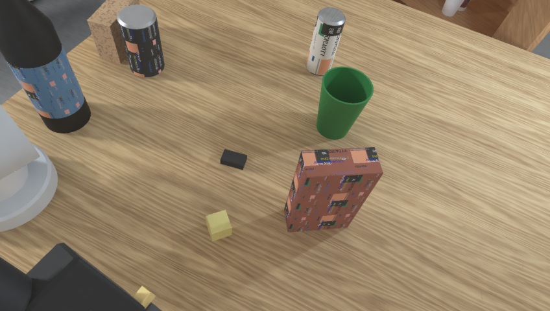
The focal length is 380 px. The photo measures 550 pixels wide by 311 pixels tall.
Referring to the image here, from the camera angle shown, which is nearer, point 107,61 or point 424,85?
point 107,61

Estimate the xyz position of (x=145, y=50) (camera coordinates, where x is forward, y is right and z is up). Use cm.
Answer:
(69.2, -23.4, 19.0)

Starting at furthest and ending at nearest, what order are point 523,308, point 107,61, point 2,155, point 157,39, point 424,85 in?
point 424,85 > point 107,61 > point 157,39 > point 523,308 > point 2,155

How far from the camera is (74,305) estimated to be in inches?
8.63

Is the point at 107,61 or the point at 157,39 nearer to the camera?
the point at 157,39

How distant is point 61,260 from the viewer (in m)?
0.223

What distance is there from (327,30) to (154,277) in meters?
0.514

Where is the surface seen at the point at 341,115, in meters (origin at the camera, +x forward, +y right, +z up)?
(0.644, 0.112, 0.067)

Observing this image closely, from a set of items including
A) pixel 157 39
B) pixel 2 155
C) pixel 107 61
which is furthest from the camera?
pixel 107 61

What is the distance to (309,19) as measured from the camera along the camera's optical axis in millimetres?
912

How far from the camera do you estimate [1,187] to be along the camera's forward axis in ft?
1.718

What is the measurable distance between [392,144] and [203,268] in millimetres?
410

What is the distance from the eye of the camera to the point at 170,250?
22.21 inches

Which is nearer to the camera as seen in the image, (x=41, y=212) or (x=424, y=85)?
(x=41, y=212)

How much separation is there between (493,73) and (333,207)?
1.950 ft

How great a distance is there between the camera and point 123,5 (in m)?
0.723

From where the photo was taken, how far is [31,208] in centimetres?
55.0

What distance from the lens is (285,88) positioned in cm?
77.5

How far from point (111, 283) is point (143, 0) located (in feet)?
2.650

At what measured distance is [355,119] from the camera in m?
0.669

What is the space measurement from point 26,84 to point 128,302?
18.25 inches

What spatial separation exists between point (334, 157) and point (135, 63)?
0.446 m

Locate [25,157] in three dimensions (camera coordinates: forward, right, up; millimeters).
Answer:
(508, -331, -2)
